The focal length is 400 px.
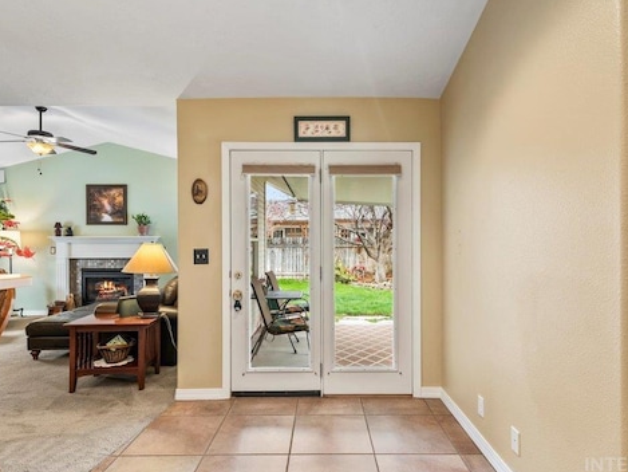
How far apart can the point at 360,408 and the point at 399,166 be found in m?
1.93

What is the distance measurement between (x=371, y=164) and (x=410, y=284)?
1046 millimetres

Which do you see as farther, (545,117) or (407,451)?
(407,451)

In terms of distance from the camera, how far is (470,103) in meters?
2.57

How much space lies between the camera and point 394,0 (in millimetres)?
2255

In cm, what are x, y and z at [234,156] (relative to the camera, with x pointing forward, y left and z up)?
(332, 64, 65)

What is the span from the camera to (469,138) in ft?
8.54

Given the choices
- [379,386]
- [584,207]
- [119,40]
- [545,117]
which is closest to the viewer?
[584,207]

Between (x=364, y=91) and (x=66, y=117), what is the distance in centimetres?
467

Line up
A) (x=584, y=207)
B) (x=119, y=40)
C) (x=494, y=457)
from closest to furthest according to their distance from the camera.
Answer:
(x=584, y=207)
(x=494, y=457)
(x=119, y=40)

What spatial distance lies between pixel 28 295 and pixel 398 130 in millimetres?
7662

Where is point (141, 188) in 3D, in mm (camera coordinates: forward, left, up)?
(7578, 3224, 879)

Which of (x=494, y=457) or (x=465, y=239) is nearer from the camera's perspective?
(x=494, y=457)

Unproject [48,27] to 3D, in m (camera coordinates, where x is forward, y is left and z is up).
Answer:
(2.47, 1.58, 1.24)

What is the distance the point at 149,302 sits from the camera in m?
3.83

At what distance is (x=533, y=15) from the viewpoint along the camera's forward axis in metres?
1.77

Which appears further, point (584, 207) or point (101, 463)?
point (101, 463)

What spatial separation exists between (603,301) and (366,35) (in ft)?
6.62

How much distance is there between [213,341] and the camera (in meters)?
3.27

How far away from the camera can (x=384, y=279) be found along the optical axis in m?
3.30

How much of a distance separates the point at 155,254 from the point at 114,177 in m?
4.52

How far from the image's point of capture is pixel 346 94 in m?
3.28

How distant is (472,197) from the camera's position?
8.36 feet
